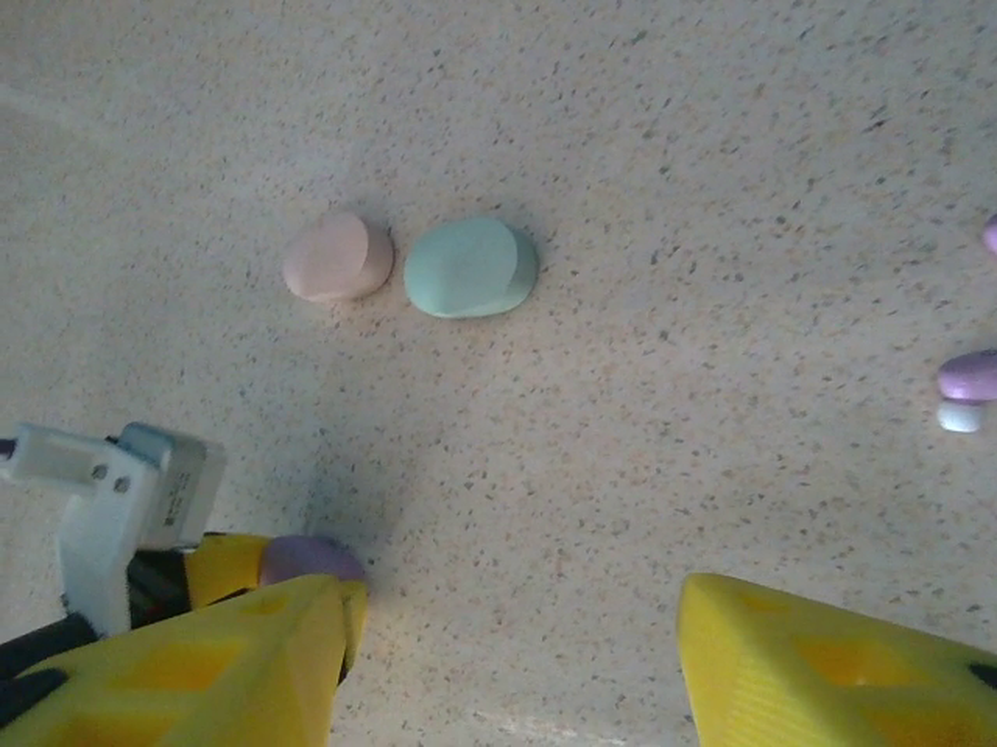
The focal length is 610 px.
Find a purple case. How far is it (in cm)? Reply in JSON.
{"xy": [968, 377], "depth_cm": 18.0}
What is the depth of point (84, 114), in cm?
49.4
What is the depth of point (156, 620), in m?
0.21
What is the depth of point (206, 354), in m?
0.39
